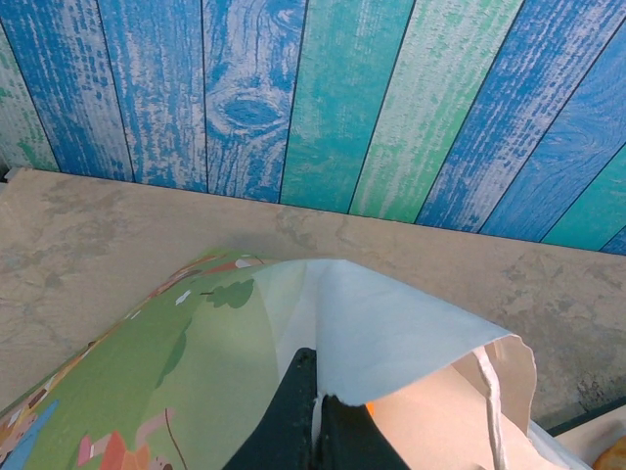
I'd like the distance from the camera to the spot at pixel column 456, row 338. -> 8.3 cm
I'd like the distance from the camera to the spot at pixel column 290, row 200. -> 51.4 cm
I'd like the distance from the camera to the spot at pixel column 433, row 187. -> 48.9 cm
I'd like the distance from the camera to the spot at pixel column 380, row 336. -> 8.5 cm
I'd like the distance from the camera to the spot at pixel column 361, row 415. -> 6.6 cm
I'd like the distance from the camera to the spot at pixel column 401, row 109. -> 41.5 cm
